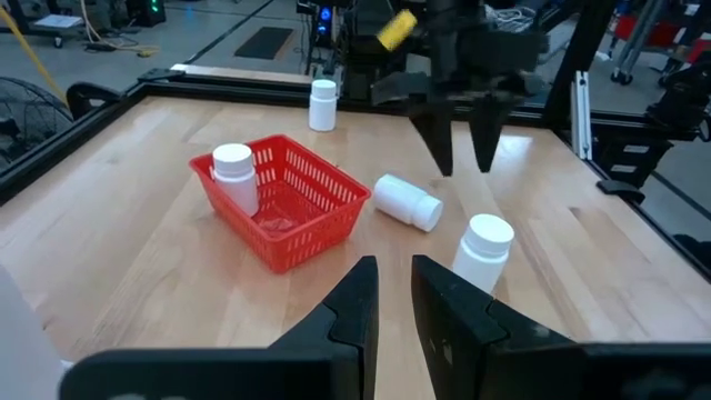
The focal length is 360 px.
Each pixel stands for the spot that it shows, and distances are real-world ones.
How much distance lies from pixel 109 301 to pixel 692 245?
0.605 m

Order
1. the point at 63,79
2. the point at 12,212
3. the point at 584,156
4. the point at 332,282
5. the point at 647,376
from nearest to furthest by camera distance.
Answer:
the point at 647,376
the point at 332,282
the point at 12,212
the point at 584,156
the point at 63,79

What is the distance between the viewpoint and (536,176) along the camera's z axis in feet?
1.682

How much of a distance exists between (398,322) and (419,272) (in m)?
0.217

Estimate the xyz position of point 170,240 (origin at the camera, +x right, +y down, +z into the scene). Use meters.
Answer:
(-0.182, 0.036, 0.347)

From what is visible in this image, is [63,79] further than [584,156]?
Yes

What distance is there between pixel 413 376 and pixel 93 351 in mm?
229

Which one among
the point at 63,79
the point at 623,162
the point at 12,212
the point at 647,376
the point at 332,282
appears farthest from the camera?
the point at 63,79

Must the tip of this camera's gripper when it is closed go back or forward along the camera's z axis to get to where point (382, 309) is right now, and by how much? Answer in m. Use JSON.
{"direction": "forward", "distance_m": 0.195}

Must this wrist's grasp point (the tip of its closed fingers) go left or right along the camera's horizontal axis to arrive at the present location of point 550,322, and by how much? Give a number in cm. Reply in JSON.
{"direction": "right", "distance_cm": 15.5}

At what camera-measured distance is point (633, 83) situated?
341.5 cm

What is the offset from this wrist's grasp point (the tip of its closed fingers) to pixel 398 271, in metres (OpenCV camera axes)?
(0.028, 0.045, 0.231)

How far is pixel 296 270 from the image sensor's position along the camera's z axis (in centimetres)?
33.1

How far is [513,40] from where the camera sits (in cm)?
29.6

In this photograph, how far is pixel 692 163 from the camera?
2407 millimetres

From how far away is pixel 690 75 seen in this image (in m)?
0.627

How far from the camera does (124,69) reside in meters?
2.897

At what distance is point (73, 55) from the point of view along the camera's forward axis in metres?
3.047

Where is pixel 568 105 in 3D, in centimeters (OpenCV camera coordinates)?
(36.9, -17.4, 62.8)

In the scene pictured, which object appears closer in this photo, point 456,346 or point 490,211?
point 456,346

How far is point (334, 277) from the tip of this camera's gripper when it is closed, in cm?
22.7

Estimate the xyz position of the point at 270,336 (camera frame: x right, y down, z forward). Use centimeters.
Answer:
(-6.7, 10.1, 27.5)

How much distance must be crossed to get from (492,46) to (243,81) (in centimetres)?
50.0

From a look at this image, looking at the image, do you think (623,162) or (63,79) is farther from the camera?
(63,79)

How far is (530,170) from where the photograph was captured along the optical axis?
1.718ft

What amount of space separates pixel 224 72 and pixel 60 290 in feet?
1.779

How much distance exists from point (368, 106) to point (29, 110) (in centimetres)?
144.7
